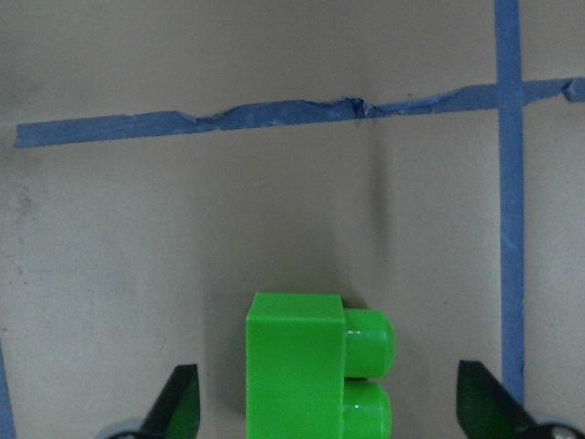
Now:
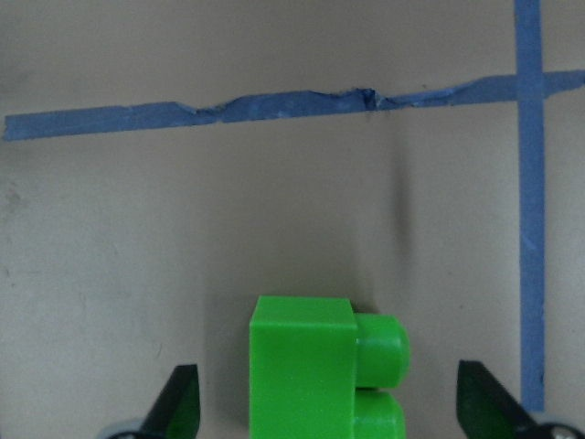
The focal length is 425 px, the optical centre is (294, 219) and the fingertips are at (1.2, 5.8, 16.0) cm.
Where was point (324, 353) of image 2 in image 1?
[314, 346]
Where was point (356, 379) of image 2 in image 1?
[344, 370]
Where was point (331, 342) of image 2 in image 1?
[321, 335]
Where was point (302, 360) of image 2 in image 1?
[294, 353]
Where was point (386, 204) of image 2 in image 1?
[374, 206]
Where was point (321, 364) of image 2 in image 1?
[312, 356]
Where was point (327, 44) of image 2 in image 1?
[318, 55]
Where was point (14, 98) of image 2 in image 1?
[24, 107]
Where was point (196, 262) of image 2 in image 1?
[196, 260]
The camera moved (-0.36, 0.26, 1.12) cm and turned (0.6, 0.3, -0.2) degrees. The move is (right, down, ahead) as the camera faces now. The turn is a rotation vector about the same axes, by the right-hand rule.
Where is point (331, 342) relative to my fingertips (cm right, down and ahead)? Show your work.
In image 1: (321, 335)
Lens distortion: small
Without the rotation = (321, 335) rotated by (-0.6, -0.3, 0.2) degrees = (318, 340)
Shift in x = 318 − 331 = -13 px
Pixels from centre = 318 − 294 = 24 px
Depth = (focal length × move right − pixels from centre × move ahead) / shift = (425 × (-0.36) − 24 × 1.12) / (-13) = (-153 − 26.88) / (-13) = -179.88 / (-13) = 13.8 cm
Right of the camera = (x − centre x) × depth / focal length = (331 − 294) × 13.8 / 425 = 1.2 cm
Down from the camera = (y − centre y) × depth / focal length = (342 − 219) × 13.8 / 425 = 4.0 cm
From the fingertips = (right, down, depth) − fingertips = (1.2, 4.0, 13.8) − (1.2, 5.8, 16.0) = (0.0, -1.8, -2.2) cm
Between the fingers? no
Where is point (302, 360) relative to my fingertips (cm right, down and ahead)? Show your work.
In image 1: (294, 353)
Lens distortion: small, but the shift is too small to rely on once the turn is undone
Estimated depth ≈ 14.8 cm
Right of the camera = (x − centre x) × depth / focal length = (302 − 294) × 14.8 / 425 = 0.3 cm
Down from the camera = (y − centre y) × depth / focal length = (360 − 219) × 14.8 / 425 = 4.9 cm
From the fingertips = (right, down, depth) − fingertips = (0.3, 4.9, 14.8) − (1.2, 5.8, 16.0) = (-0.9, -0.9, -1.2) cm
Between the fingers? yes
